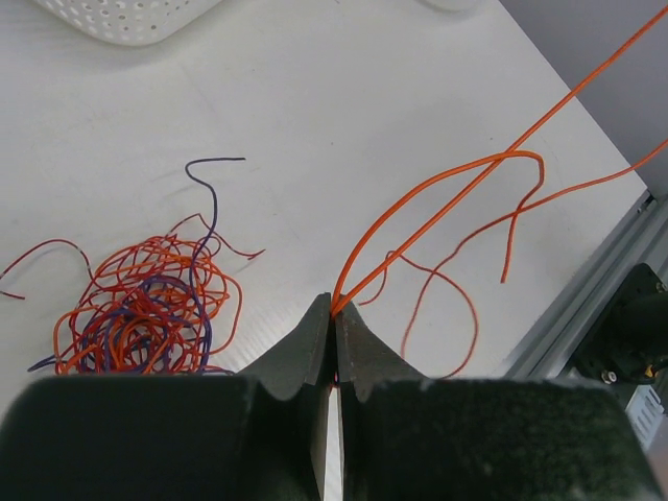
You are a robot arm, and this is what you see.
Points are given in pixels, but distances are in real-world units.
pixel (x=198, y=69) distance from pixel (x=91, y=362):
26.5 centimetres
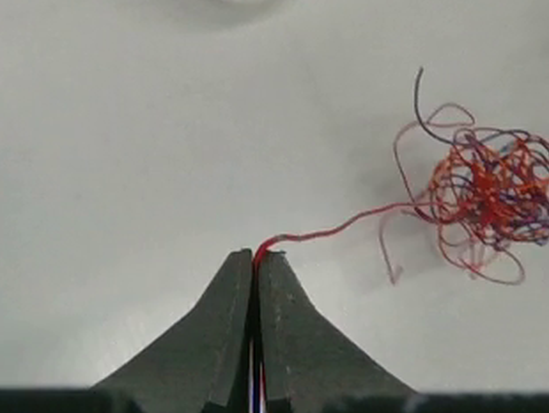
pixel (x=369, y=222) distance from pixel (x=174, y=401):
43.2 centimetres
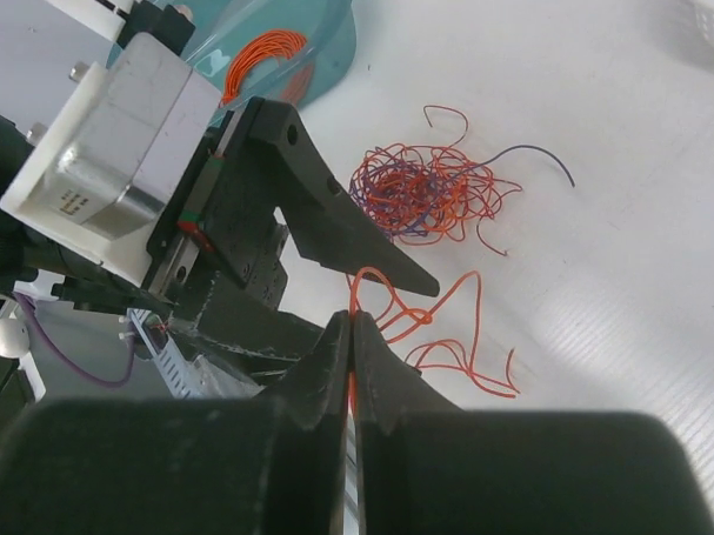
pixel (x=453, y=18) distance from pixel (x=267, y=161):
38.2 centimetres
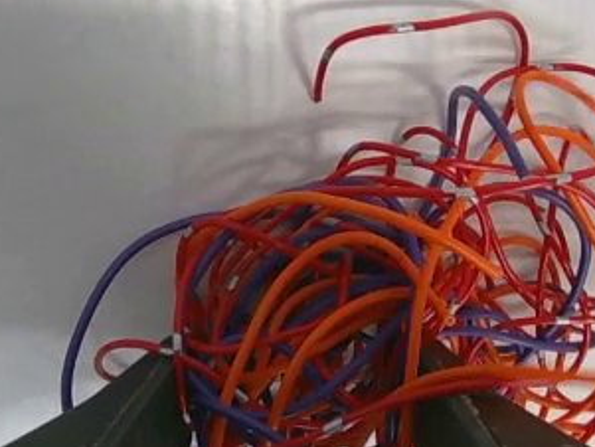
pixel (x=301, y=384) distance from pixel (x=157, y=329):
3.3 centimetres
